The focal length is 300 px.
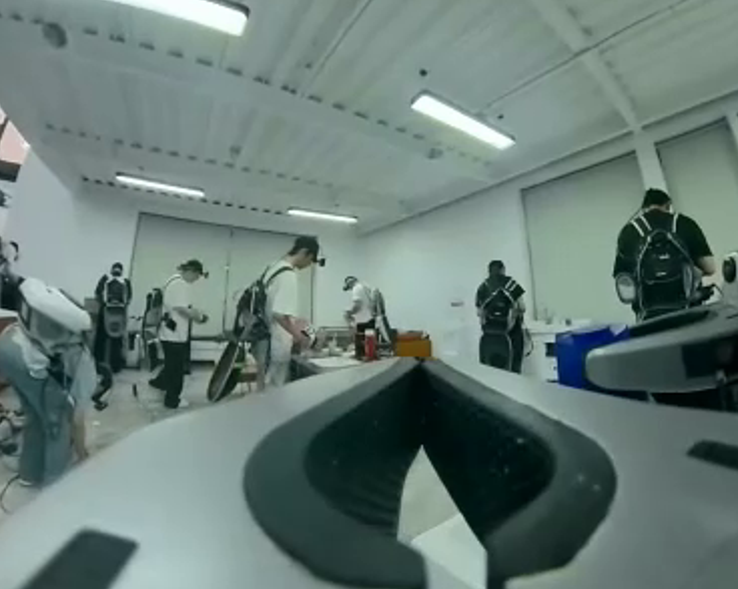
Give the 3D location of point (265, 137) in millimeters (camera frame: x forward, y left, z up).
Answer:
(3202, 1274, 1768)

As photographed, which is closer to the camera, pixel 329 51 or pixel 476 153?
pixel 329 51

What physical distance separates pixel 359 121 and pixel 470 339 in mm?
3252

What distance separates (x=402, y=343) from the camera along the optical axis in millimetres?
5151

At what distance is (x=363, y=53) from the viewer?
6.051 feet

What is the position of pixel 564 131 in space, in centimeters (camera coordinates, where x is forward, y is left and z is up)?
(274.9, -231.0, 185.7)

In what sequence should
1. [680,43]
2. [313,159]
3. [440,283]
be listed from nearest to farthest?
1. [680,43]
2. [313,159]
3. [440,283]

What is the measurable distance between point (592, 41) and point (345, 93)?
7.173ft

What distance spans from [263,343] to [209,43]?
7.509 feet

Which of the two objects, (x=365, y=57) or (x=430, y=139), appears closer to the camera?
(x=365, y=57)

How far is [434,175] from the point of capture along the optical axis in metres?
4.22

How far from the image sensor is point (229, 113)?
8.877 feet

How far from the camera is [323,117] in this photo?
8.267ft

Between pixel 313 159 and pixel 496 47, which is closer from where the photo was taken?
pixel 496 47

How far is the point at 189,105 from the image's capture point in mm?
2532

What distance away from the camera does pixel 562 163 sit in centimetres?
315.6

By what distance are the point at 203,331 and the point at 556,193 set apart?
639.3cm

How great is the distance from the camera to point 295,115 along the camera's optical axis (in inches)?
94.14

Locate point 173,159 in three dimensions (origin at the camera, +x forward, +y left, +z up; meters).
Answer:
(3.629, 2.760, 1.679)

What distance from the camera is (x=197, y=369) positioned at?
5687mm

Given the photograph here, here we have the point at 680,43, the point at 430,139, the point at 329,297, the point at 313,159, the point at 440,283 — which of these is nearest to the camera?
the point at 680,43

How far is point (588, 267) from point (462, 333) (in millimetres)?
1904

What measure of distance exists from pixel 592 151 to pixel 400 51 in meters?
2.75
